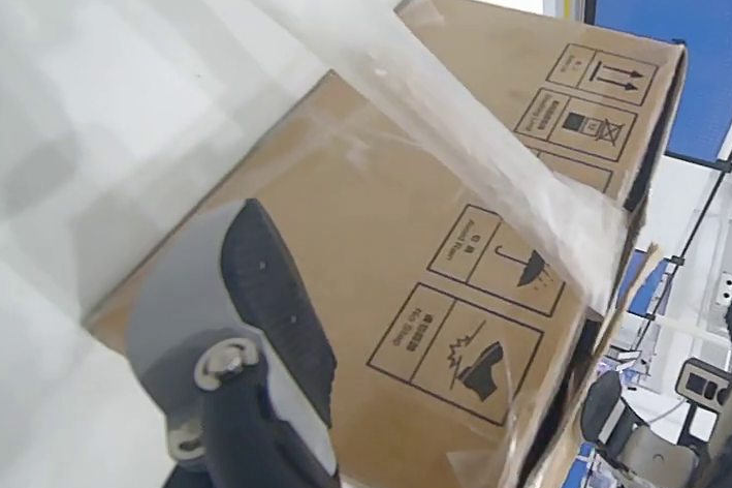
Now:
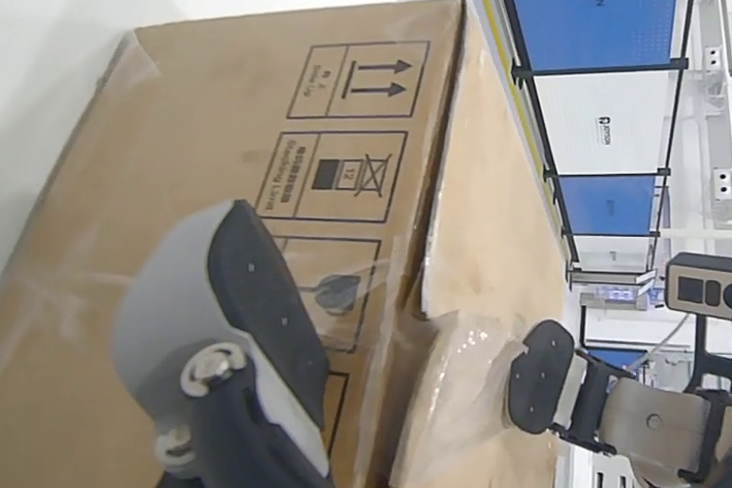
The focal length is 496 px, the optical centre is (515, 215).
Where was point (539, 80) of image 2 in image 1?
hidden
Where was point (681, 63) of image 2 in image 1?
[726, 166]
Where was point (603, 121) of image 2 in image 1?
hidden
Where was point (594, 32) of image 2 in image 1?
hidden
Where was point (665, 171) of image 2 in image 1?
[678, 260]
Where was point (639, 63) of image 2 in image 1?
[688, 154]
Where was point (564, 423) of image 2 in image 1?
[603, 441]
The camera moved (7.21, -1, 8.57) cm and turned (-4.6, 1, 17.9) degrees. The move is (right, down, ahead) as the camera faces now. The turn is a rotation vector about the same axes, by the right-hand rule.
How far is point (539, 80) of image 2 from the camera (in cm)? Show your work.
In image 1: hidden, so can't triangulate
Depth: about 337.5 cm
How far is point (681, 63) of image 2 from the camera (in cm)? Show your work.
In image 1: (726, 166)
Lens distortion: small
Without the rotation = (726, 166) rotated by (4.6, -1, -17.9) degrees = (688, 64)
Parallax in x = 688 - 681 = 7 px, too small to triangulate
Depth: about 313.9 cm
